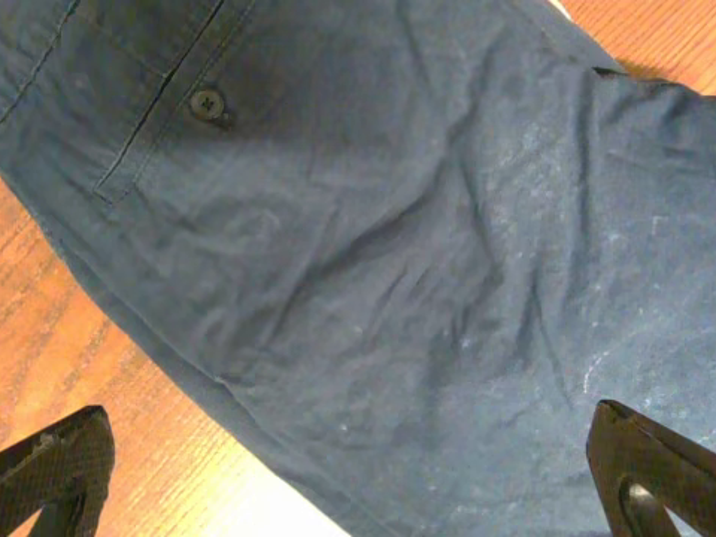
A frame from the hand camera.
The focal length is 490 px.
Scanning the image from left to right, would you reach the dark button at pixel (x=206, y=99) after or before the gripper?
before

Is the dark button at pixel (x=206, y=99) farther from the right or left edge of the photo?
right

